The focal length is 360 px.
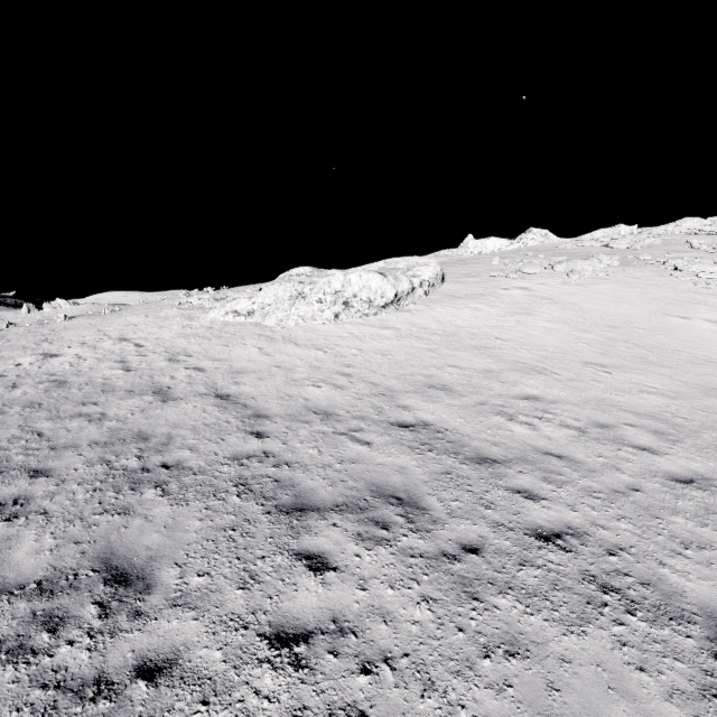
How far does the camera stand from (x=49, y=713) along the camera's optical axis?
317 centimetres

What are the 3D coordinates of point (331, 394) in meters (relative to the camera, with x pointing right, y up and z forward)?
(-0.85, -1.13, 11.16)

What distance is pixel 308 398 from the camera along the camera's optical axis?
10.9 metres

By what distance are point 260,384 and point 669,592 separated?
419 inches

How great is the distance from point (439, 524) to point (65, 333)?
24241mm

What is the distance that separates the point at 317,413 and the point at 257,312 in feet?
41.5

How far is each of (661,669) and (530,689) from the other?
5.03 feet

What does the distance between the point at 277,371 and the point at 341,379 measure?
8.41 ft

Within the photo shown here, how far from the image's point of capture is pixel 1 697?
10.7 ft

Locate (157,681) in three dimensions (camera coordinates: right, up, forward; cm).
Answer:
(-194, -312, 346)

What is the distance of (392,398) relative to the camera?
10922mm

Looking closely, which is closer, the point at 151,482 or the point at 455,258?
the point at 151,482

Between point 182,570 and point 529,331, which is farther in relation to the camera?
point 529,331

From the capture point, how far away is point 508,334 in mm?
16797

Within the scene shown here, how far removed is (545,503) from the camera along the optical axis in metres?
6.44

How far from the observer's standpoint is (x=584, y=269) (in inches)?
964

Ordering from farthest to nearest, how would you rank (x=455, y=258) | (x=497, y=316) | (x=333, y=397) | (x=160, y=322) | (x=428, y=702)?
(x=455, y=258) → (x=160, y=322) → (x=497, y=316) → (x=333, y=397) → (x=428, y=702)

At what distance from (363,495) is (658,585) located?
4329 millimetres

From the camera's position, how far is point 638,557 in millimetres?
5352

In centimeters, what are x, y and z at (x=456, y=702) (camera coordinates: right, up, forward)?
(93, -328, 341)

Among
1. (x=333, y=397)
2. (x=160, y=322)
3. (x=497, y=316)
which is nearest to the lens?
(x=333, y=397)

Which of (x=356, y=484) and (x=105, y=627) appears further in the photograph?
(x=356, y=484)

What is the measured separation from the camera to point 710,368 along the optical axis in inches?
520
